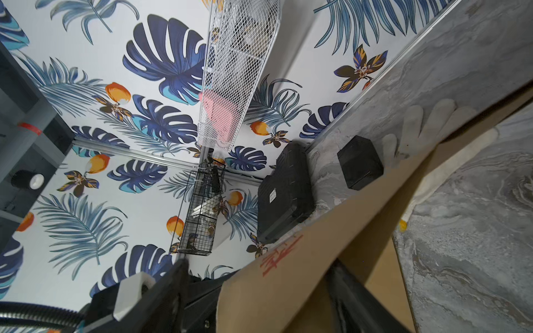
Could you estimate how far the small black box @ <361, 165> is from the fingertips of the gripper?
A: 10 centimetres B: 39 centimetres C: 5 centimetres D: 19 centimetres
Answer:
B
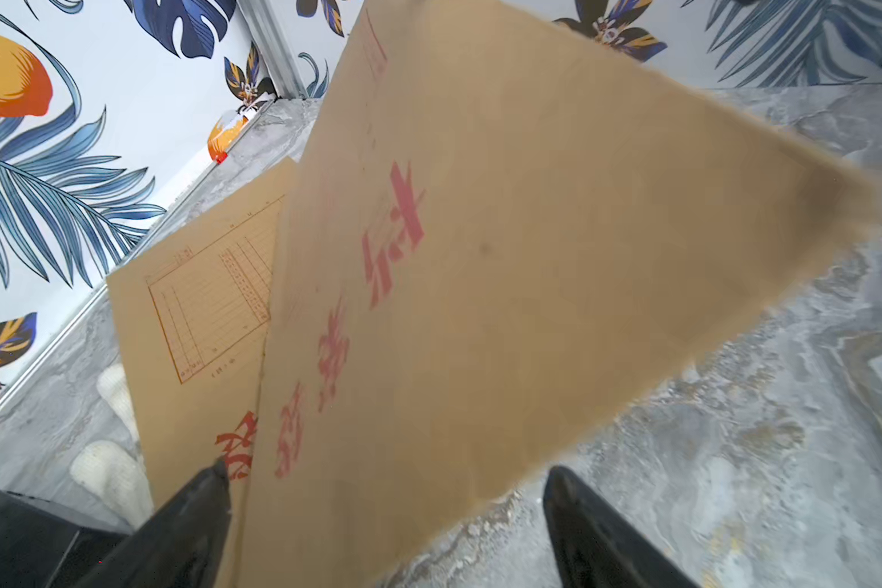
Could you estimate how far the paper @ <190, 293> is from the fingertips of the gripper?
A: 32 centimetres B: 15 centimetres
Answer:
A
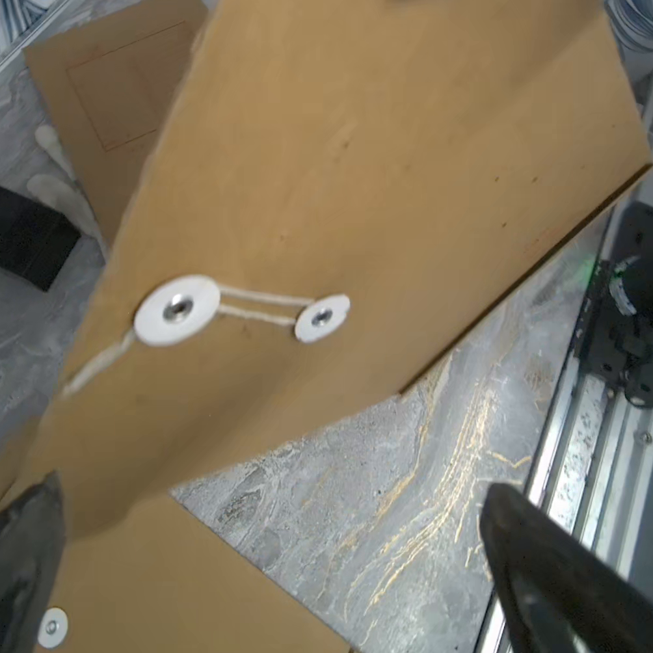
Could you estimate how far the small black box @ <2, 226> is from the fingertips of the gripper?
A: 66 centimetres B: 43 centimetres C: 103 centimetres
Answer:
B
